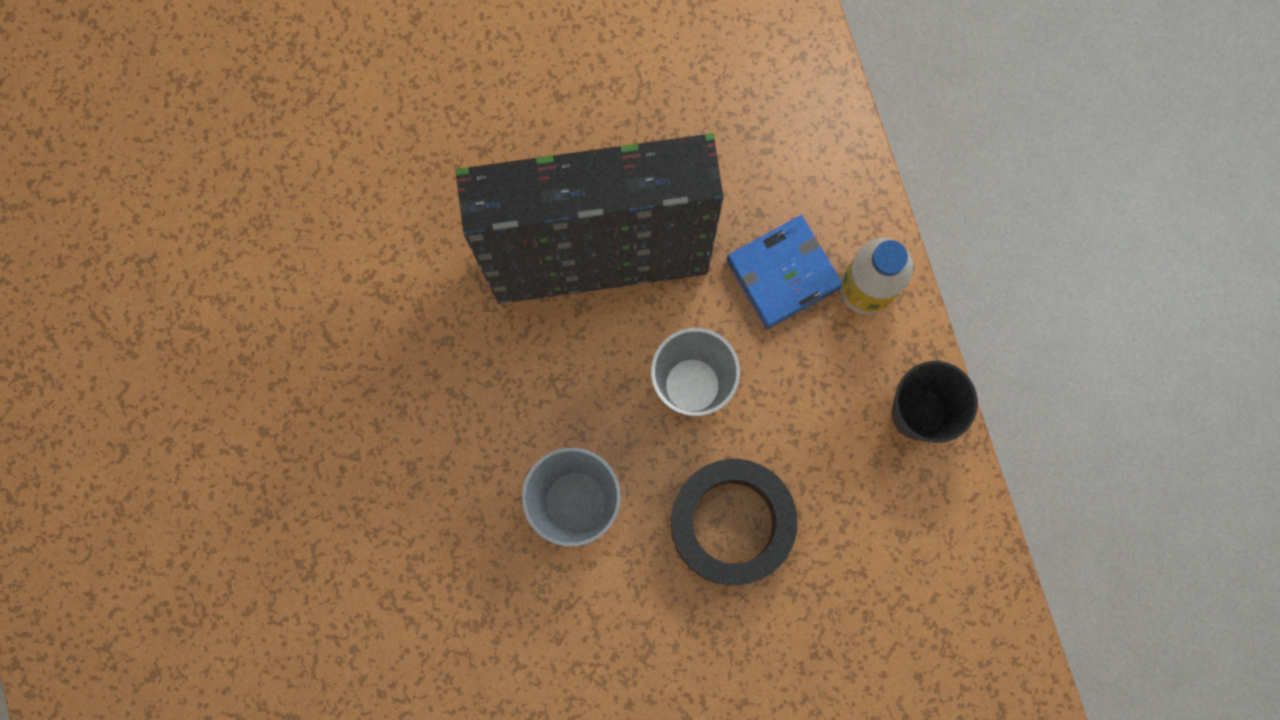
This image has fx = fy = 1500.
### Tell me how much more distant pixel (483,346) is than the box near (593,217).
0.27 m

### Tell me how much more distant pixel (922,223) is than pixel (658,146).
1.01 m

### Tell me how much more distant pixel (1139,196) is than pixel (299,697).
0.80 m

### Tell me how far into the scene the cup near (571,496) sits, measured from the camera.
1.41 m

### how far away is pixel (657,181) from the camera in this shot
1.16 m

### Camera distance of pixel (697,136)?
1.17 m

